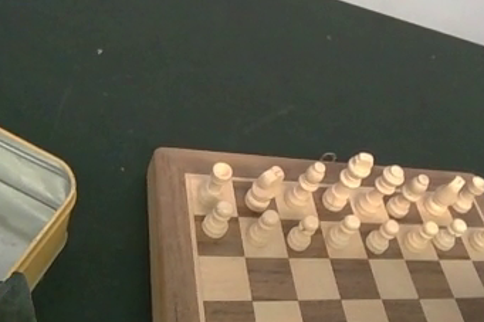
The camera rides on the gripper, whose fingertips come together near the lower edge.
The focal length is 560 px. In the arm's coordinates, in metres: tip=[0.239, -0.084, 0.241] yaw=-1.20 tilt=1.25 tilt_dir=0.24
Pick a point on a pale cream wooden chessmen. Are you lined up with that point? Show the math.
Pale cream wooden chessmen: pixel (216, 224)
Spot straight below the gripper: below the image
Offset right in the image: about 0.045 m
Offset up in the image: about 0.157 m
Image right, in the arm's axes = (cos(yaw), sin(yaw)) = (cos(-1.20), sin(-1.20)) = (0.362, -0.932)
Image up, in the arm's axes = (-sin(yaw), cos(yaw)) = (0.932, 0.362)
Move = offset right * image right + offset up * image up = 0.045 * (0.362, -0.932) + 0.157 * (0.932, 0.362) = (0.163, 0.015) m
Goal = tip + move = (0.239, -0.084) + (0.163, 0.015) = (0.402, -0.069) m
Length of the move = sqrt(0.163^2 + 0.015^2) = 0.164 m
Lined up (within 0.02 m)? 0.164 >= 0.02, so no
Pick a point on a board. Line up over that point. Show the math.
Board: pixel (234, 302)
Spot straight below the gripper: below the image
Offset right in the image: about 0.063 m
Offset up in the image: about 0.113 m
Image right, in the arm's axes = (cos(yaw), sin(yaw)) = (cos(-1.20), sin(-1.20)) = (0.362, -0.932)
Image up, in the arm's axes = (-sin(yaw), cos(yaw)) = (0.932, 0.362)
Move = offset right * image right + offset up * image up = 0.063 * (0.362, -0.932) + 0.113 * (0.932, 0.362) = (0.128, -0.018) m
Goal = tip + move = (0.239, -0.084) + (0.128, -0.018) = (0.367, -0.102) m
Length of the move = sqrt(0.128^2 + (-0.018)^2) = 0.129 m
Lined up before the move (within 0.02 m)? 0.129 >= 0.02, so no
